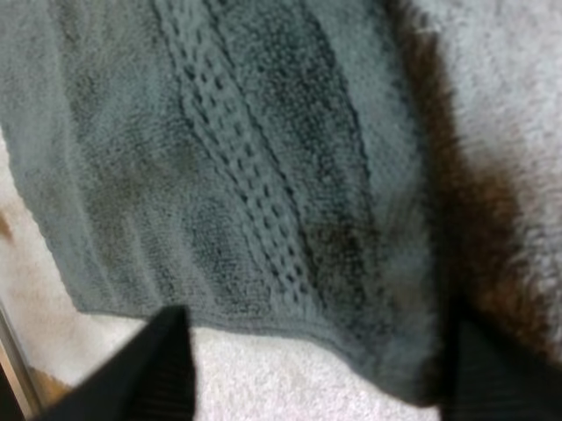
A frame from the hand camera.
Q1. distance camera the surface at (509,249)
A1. Approx. 10.2 centimetres.

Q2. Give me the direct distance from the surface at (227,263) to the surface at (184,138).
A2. Approx. 4.1 centimetres.

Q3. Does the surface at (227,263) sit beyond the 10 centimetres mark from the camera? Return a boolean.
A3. True

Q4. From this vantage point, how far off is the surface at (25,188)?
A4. Approx. 32.5 centimetres.

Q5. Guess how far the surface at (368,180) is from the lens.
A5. Approx. 11.3 centimetres.

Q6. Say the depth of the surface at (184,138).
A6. Approx. 15.7 centimetres.

